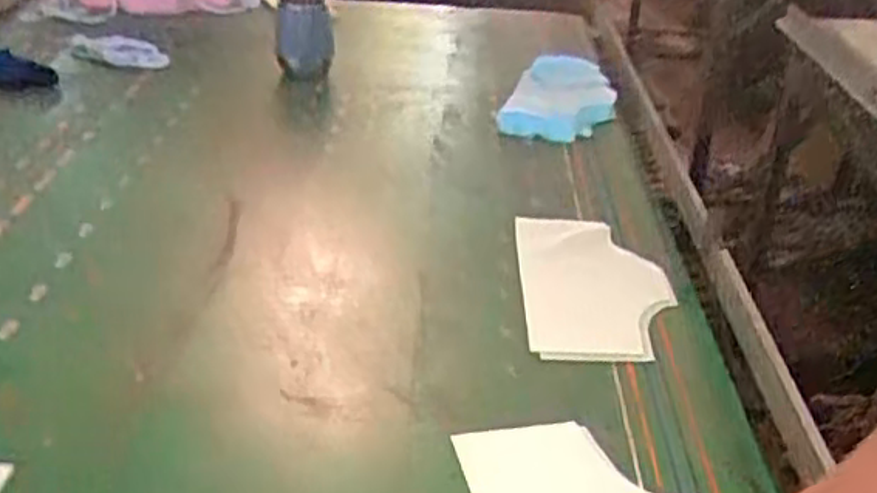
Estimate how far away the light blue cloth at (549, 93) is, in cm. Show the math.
Edge pixels: (495, 116), (615, 115)
Real span ≈ 20.9 cm
Span in the image = √((615 - 495)² + (116 - 115)²) = 120 px
Focal length ≈ 920 px
Depth = focal length · real span / span in the image = 920 · 20.9 / 120 = 160.2 cm
